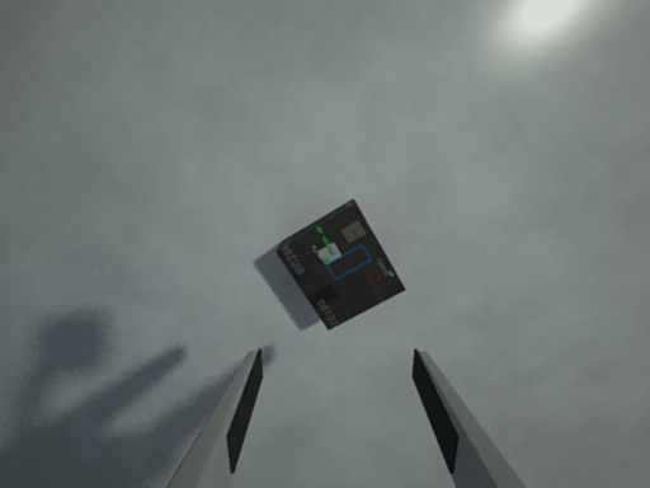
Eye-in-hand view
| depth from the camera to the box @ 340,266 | 18.2 centimetres |
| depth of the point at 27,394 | 24.5 centimetres |
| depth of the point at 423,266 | 21.1 centimetres |
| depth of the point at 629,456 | 25.3 centimetres |
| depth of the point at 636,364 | 22.9 centimetres |
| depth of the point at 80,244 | 21.1 centimetres |
